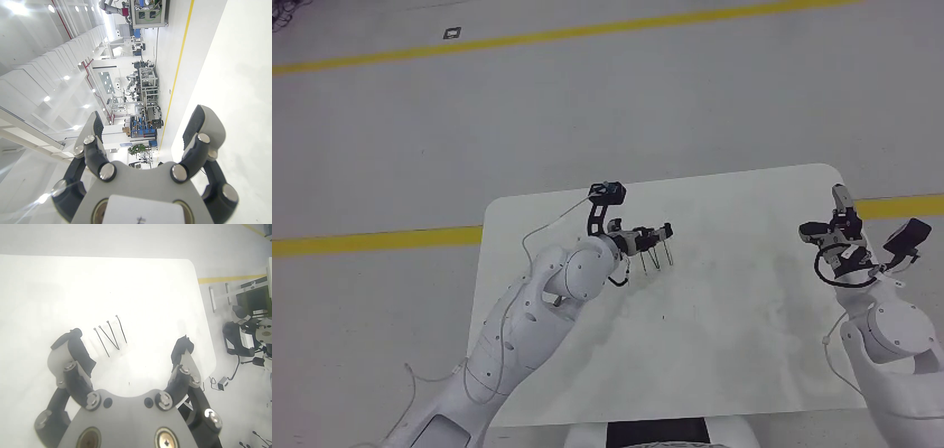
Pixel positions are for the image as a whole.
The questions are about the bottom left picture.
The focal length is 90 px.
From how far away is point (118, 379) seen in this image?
0.285 metres

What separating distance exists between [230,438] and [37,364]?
11.510ft

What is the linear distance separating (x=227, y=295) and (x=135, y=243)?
223.6 cm

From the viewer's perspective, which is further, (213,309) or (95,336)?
(213,309)

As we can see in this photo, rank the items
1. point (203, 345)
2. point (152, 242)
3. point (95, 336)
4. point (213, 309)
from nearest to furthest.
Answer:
point (95, 336), point (203, 345), point (152, 242), point (213, 309)

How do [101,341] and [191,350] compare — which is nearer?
[191,350]

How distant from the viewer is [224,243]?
2177 millimetres

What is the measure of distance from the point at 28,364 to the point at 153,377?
34.4 cm

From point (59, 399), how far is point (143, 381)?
0.289 m

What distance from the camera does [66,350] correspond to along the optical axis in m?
0.086

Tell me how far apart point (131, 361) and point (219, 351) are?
2370 millimetres

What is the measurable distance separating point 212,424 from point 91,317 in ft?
0.910

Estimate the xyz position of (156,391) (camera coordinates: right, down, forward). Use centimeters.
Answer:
(1.7, 3.8, 6.4)

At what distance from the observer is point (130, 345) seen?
0.308 metres

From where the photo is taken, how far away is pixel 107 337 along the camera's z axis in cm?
27.7

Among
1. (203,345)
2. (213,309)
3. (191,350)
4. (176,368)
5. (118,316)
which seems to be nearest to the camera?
(176,368)

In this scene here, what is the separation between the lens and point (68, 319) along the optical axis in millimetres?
238

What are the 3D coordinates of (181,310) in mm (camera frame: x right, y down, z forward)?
(227, -109, 427)

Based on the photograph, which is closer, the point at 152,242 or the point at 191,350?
the point at 191,350

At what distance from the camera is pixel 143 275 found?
343 mm

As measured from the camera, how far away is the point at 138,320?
326 mm

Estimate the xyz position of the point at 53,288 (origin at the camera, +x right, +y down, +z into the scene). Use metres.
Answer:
(-0.186, -0.114, 0.228)

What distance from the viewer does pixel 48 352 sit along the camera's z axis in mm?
217
